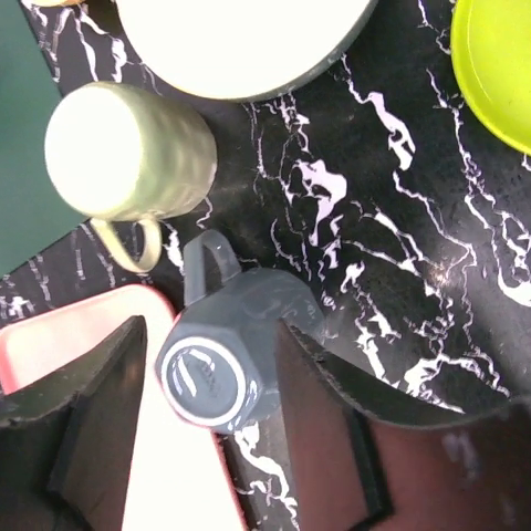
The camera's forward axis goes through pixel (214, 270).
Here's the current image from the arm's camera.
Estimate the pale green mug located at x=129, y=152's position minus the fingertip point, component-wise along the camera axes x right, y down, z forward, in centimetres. -4.6, -8.6, 9.5
